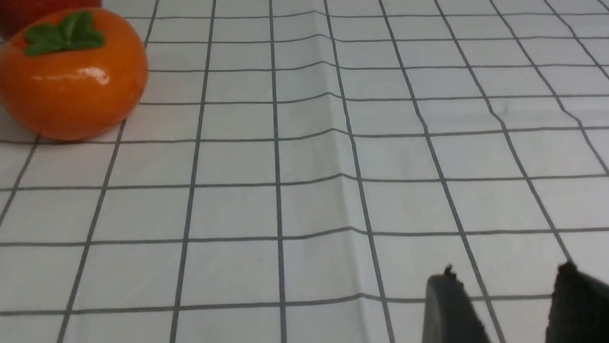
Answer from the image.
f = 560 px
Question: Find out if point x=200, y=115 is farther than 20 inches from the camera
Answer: No

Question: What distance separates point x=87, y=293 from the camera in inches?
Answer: 9.9 inches

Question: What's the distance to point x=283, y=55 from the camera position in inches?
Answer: 16.2 inches

